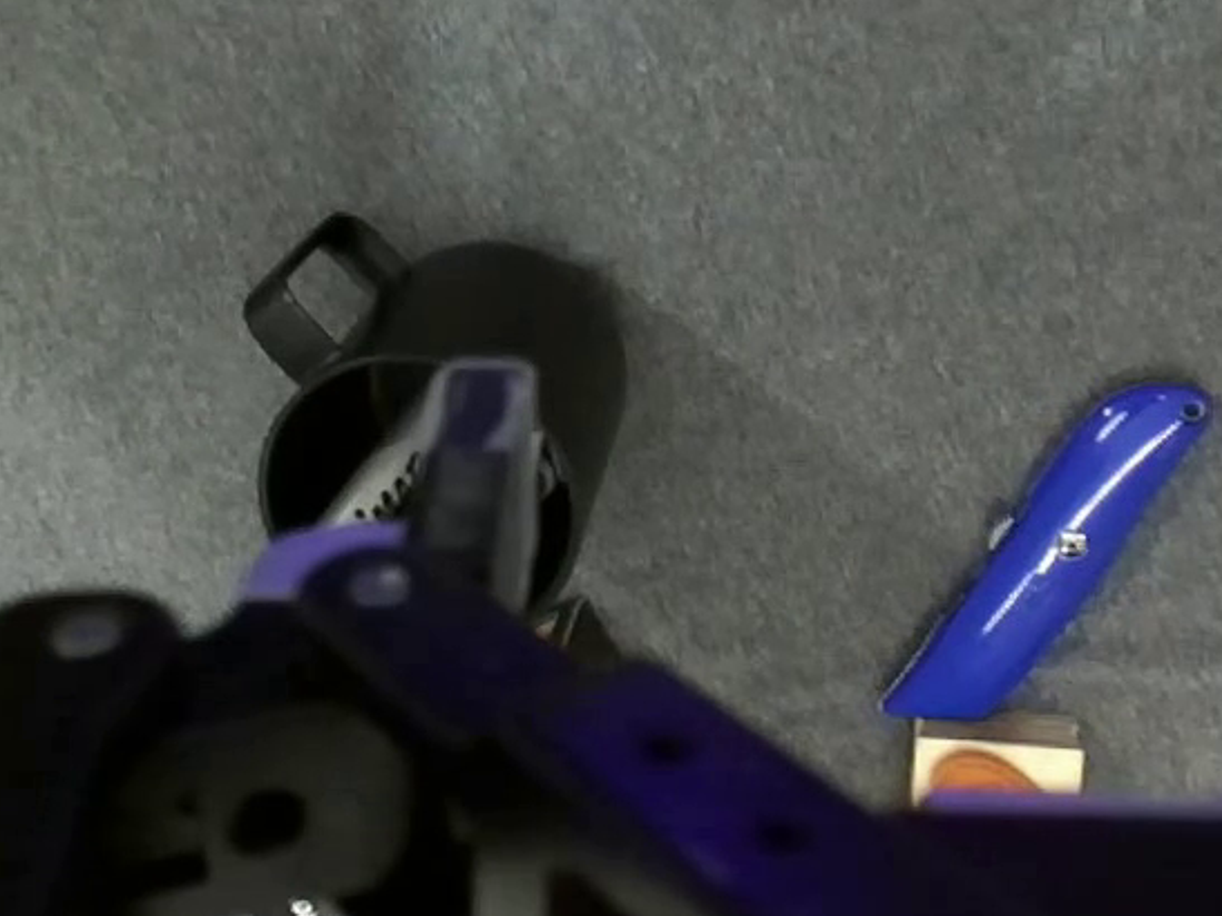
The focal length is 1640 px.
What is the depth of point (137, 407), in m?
0.535
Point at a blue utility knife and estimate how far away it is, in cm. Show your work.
Position in the image: (1100, 479)
Opposite edges: (1004, 523), (1096, 587)
Size in pixels = sqrt((1096 - 1004)**2 + (587 - 523)**2) = 112 px
Actual size ~ 3.3 cm
Distance = focal length * actual size / size in pixels = 1640 * 3.3 / 112 = 48.3 cm
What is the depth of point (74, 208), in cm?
51.4
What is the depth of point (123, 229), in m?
0.514
